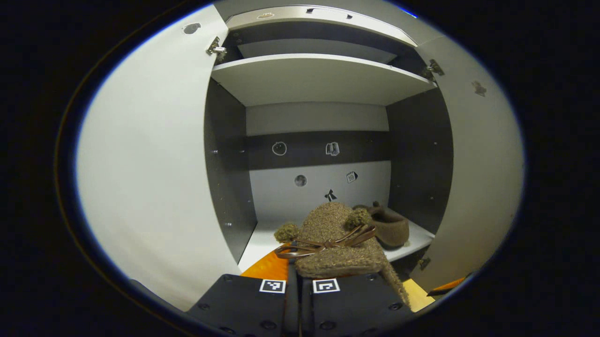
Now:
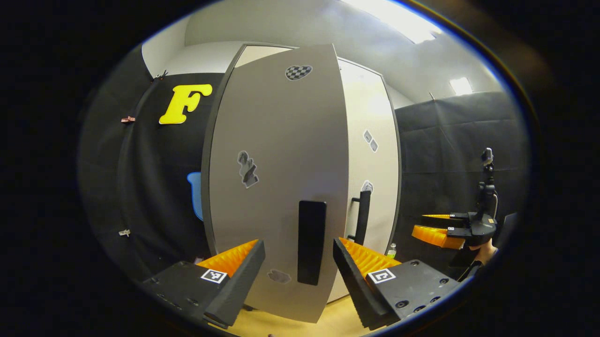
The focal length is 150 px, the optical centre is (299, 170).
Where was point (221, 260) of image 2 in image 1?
moved
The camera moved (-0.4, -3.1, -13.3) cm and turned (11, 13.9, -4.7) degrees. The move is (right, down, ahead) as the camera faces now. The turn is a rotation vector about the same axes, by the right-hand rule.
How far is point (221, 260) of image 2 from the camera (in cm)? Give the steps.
Match in image 1: it moved, so can't triangulate
Estimated depth ≈ 9.1 cm
